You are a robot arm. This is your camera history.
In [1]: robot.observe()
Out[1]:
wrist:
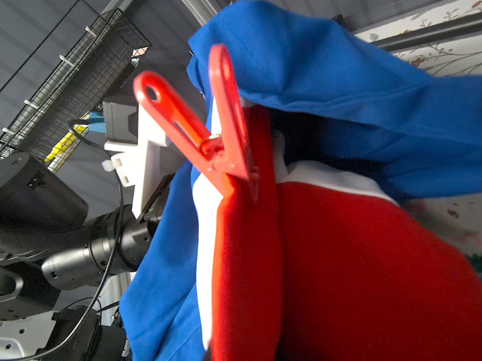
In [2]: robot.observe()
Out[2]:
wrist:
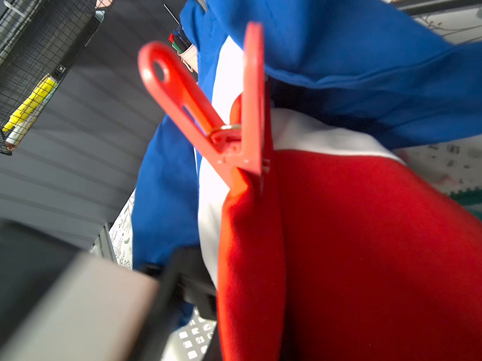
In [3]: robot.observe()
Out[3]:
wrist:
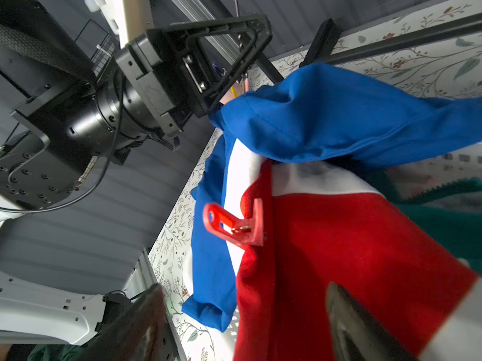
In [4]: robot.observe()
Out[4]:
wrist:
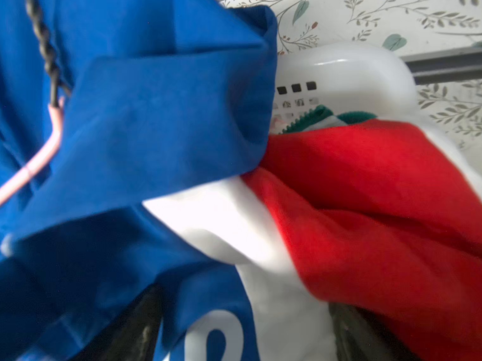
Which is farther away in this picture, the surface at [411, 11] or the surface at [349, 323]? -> The surface at [411, 11].
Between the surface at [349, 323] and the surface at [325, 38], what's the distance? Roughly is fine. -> 0.27 metres.
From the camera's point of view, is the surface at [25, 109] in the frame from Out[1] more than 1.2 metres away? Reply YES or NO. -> NO.
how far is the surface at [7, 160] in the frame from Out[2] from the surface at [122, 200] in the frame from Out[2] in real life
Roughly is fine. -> 0.27 metres.
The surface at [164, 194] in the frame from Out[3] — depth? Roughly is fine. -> 0.77 metres.
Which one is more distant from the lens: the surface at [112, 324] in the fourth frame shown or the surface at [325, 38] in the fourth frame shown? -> The surface at [325, 38] in the fourth frame shown.
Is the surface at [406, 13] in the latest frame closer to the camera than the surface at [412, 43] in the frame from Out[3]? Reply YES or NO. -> YES.
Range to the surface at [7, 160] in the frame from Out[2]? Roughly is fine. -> 0.52 metres.
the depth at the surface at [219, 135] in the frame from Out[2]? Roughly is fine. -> 0.07 metres.
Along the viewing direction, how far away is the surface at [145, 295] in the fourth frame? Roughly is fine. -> 0.09 metres.
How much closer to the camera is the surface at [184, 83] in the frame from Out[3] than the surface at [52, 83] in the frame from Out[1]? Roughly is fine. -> 0.34 metres.
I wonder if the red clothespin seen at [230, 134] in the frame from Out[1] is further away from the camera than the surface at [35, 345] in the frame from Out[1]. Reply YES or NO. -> NO.
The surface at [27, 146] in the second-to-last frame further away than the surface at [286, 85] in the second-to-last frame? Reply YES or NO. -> YES.
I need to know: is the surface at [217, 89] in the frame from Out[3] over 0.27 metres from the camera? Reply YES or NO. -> NO.
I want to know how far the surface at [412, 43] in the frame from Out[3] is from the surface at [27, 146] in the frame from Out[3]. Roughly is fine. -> 0.49 metres.
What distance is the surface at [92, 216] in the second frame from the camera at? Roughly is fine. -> 0.67 metres.
